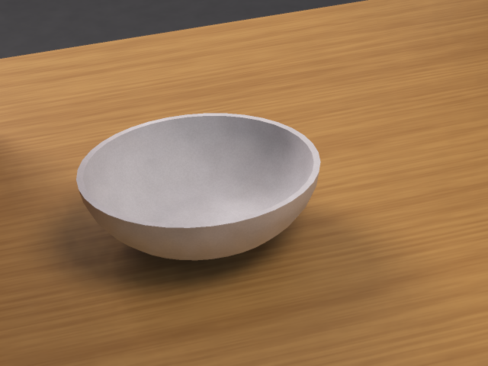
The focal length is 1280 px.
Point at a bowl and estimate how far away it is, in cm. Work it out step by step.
Position in the image: (199, 184)
Endpoints: (78, 186), (316, 186)
Apparent size = 316 - 78 = 238 px
Physical size ≈ 10.6 cm
Depth = focal length × physical size / apparent size = 1280 × 10.6 / 238 = 57.0 cm
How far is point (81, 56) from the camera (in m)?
0.792
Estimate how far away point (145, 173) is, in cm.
62.2
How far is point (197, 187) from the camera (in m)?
0.624
